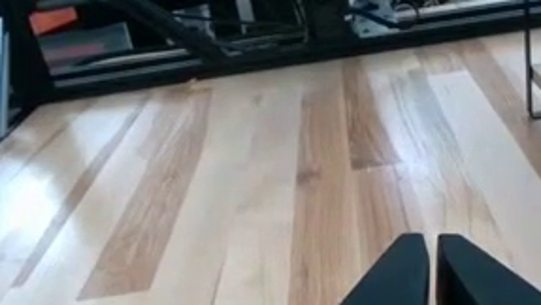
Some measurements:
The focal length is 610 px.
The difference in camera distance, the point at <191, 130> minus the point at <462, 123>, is 0.11 m.
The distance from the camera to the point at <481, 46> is 0.65 m.
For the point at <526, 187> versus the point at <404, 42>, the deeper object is the point at <404, 42>.
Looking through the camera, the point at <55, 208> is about 0.53 m away.
